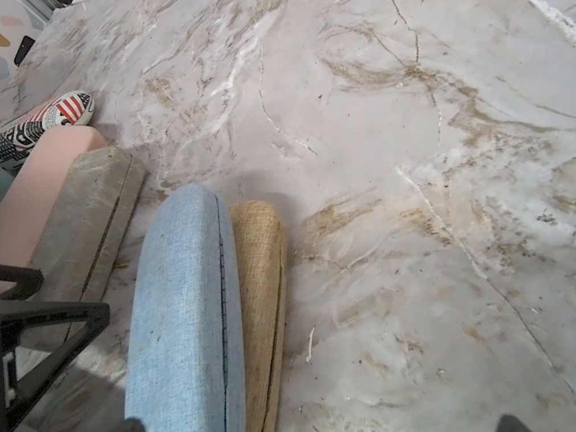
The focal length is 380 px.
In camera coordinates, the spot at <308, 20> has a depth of 14.0in.
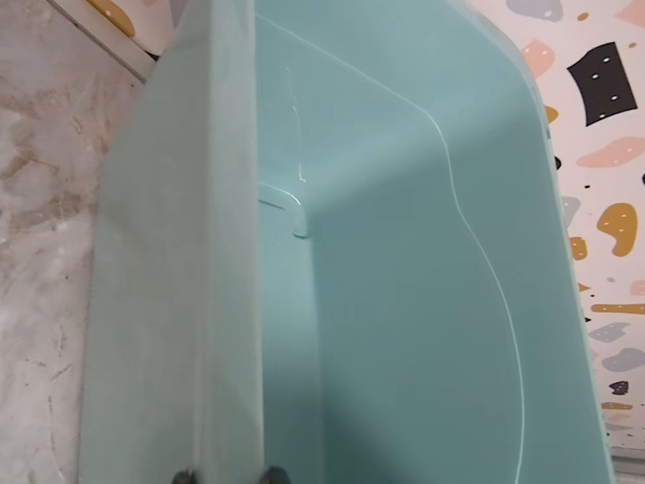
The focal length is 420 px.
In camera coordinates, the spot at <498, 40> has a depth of 9.6in.
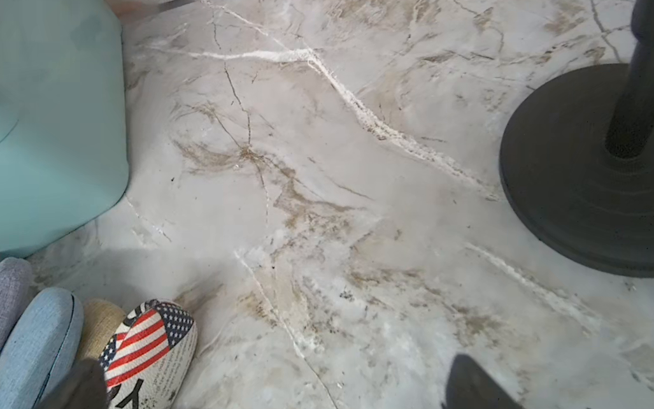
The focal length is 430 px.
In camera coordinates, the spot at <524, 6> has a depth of 12.2in.
